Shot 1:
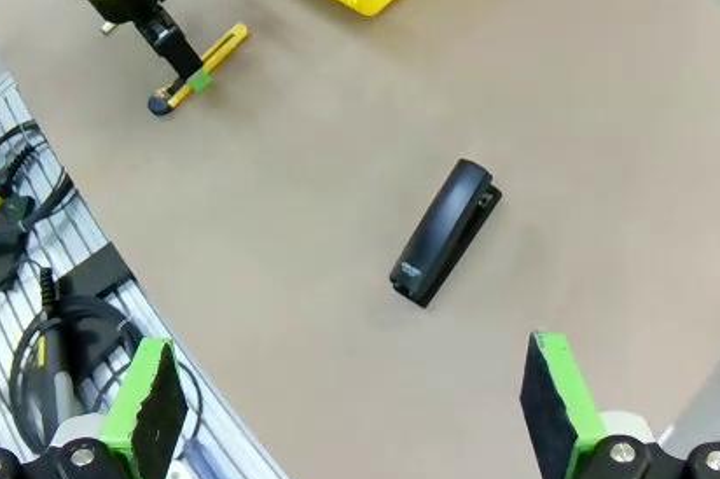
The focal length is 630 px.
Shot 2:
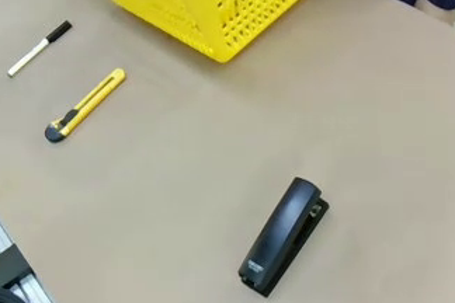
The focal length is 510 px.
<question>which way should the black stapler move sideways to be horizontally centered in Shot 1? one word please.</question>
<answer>Left.</answer>
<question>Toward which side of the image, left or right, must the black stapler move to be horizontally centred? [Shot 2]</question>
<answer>Left.</answer>
